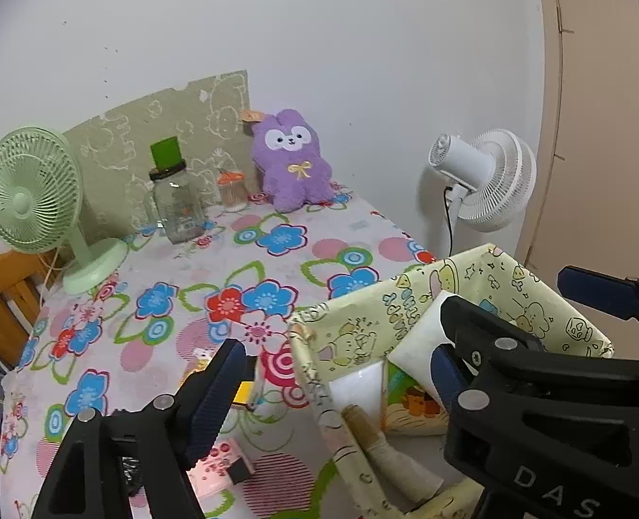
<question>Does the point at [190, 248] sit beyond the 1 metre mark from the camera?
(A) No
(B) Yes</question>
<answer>(A)</answer>
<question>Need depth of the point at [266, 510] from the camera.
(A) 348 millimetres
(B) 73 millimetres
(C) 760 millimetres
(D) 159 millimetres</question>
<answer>(D)</answer>
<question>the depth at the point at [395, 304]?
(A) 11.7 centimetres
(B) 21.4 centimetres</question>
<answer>(B)</answer>
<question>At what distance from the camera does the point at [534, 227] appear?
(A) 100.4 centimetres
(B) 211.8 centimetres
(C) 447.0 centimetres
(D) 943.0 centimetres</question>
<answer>(A)</answer>
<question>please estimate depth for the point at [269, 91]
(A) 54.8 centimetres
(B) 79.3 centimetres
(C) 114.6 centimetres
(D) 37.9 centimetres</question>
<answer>(A)</answer>
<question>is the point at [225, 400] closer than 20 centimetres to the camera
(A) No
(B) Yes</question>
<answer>(B)</answer>
